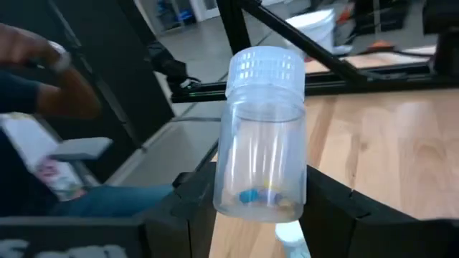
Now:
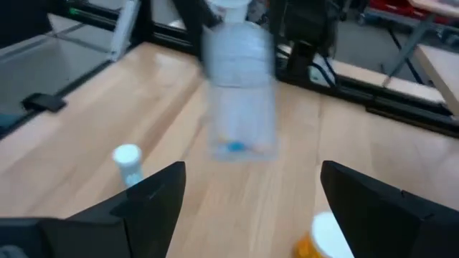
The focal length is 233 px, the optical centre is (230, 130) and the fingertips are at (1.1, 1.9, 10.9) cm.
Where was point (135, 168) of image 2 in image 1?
[300, 245]
